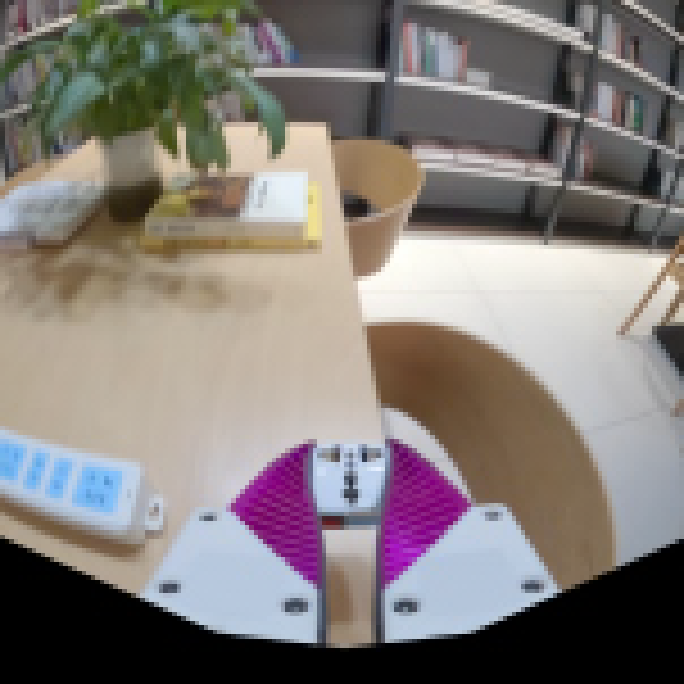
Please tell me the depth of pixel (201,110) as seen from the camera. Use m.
0.33 m
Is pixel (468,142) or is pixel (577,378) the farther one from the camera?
Pixel (468,142)
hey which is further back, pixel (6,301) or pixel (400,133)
Pixel (400,133)
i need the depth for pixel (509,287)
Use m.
1.74 m
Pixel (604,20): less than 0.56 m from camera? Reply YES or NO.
NO
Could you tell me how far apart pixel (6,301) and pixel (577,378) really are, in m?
1.68 m
